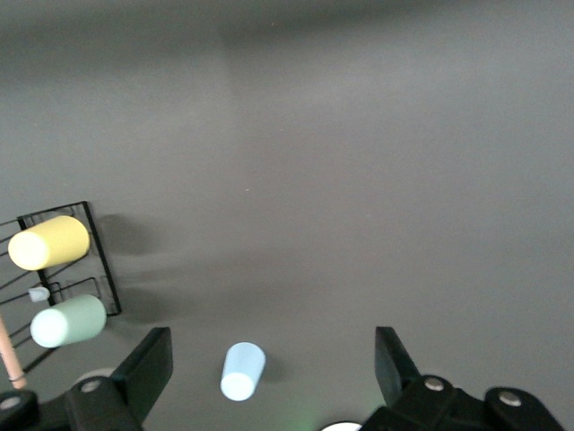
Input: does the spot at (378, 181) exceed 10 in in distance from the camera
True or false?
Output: true
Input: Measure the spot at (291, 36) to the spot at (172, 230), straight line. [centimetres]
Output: 38.8 cm
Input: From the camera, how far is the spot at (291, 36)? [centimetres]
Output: 55.1 cm
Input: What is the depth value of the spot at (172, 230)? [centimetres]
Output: 63.2 cm
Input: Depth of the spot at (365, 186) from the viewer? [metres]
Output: 0.600 m
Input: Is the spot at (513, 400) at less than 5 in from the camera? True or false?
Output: true
